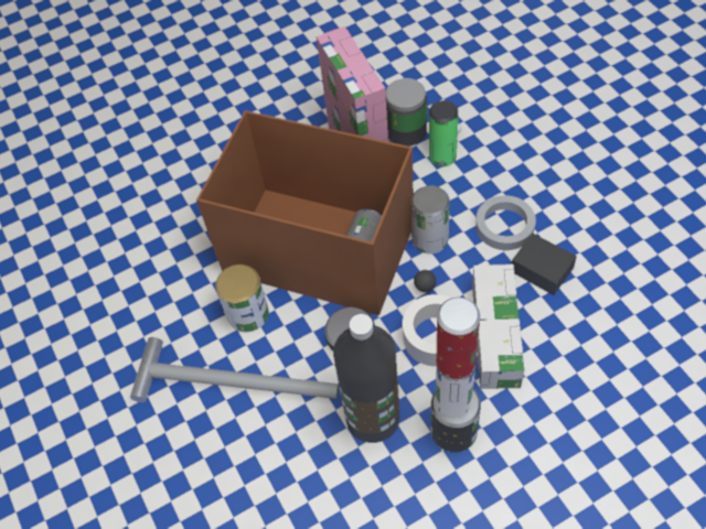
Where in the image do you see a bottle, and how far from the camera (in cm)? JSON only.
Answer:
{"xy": [367, 380], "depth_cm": 120.5}

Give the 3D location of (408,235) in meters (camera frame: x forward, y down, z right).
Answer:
(1.594, -0.053, 0.101)

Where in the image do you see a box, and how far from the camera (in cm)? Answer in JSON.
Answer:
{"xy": [351, 87], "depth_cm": 144.5}

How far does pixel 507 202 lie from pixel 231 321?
1.781ft

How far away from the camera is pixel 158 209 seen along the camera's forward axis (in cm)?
168.2

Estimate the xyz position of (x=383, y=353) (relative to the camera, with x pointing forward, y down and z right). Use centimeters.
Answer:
(119.7, 12.1, 4.1)

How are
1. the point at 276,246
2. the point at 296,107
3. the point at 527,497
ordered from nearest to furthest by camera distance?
the point at 527,497
the point at 276,246
the point at 296,107

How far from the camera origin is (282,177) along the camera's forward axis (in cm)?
163.1

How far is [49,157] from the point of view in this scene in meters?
1.775

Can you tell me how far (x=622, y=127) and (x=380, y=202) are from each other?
0.512 metres

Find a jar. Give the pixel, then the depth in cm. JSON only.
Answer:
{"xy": [406, 111], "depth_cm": 164.0}

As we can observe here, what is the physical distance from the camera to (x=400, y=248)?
5.104ft

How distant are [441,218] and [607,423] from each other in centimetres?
42.6

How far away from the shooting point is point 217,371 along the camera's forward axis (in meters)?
1.458

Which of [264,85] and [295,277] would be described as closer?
[295,277]

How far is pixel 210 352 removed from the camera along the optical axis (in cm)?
150.7

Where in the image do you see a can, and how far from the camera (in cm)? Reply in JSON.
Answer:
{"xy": [442, 132], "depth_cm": 160.3}

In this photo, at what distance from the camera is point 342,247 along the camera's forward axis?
54.13 inches

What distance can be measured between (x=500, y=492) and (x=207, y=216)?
0.635 meters

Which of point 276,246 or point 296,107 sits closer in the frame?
point 276,246

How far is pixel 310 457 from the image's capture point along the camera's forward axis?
54.80 inches
